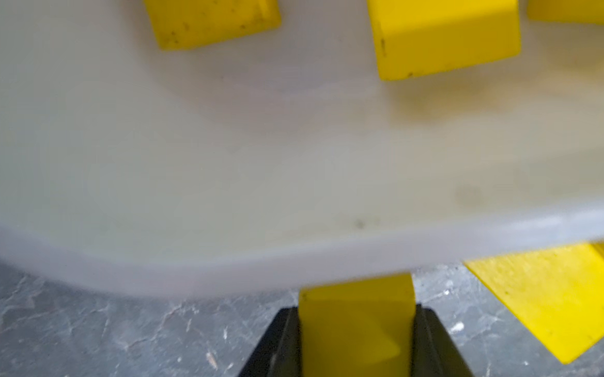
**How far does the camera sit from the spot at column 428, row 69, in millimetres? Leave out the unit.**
66

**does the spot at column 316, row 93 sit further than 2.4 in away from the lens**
yes

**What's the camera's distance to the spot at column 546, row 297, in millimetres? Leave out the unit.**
96

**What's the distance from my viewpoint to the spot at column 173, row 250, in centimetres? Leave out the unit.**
5.0

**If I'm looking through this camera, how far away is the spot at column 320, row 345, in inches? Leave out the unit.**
3.5

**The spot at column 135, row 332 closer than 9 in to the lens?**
yes

